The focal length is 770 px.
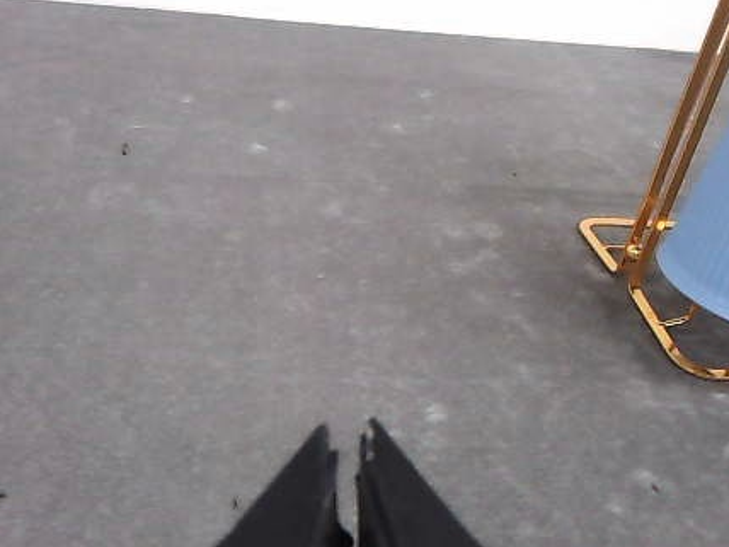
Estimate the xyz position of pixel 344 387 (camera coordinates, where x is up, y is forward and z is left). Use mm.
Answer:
(-44, 301, 8)

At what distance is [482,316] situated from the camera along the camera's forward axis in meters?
0.351

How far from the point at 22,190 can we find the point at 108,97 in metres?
0.131

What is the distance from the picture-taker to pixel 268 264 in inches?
14.32

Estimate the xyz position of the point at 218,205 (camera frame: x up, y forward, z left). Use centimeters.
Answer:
(3.6, 40.5, 7.7)

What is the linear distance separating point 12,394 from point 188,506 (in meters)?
0.082

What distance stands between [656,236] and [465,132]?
0.192 metres

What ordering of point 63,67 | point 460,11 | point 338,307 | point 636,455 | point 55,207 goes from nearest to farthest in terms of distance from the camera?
point 636,455 < point 338,307 < point 55,207 < point 63,67 < point 460,11

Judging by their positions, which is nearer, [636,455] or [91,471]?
[91,471]

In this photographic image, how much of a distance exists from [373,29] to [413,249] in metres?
0.374

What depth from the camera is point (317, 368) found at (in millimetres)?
308

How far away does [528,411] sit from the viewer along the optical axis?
11.91 inches

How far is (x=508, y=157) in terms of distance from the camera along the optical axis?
0.501 meters

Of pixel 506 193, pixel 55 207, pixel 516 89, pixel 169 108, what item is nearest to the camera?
pixel 55 207

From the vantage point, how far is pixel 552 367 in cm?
32.7

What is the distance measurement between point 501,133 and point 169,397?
0.332 metres

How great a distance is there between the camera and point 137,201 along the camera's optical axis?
0.397m

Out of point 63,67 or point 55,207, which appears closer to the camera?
point 55,207

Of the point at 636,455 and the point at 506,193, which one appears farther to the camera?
the point at 506,193

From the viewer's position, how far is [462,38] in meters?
0.710

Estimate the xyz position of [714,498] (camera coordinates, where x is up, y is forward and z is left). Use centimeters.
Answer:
(-7.9, 27.7, -12.3)

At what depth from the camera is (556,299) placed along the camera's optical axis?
370mm
